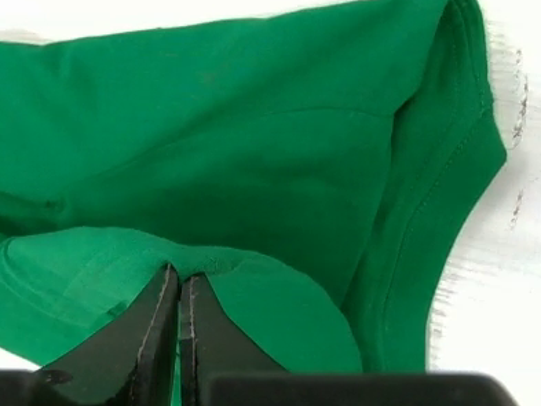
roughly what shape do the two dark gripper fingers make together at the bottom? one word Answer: triangle
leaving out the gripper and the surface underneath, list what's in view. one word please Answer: clothing
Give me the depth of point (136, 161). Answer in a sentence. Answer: The estimated depth of point (136, 161) from the camera is 28 centimeters.
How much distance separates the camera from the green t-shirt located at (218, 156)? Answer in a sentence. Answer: The camera sees the green t-shirt located at (218, 156) at a depth of 26 centimeters.
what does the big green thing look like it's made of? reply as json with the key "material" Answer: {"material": "fabric"}
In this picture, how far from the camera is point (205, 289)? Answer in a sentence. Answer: The camera is separated from point (205, 289) by 12 centimeters.
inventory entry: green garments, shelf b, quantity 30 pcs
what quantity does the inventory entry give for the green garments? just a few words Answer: 30 pcs
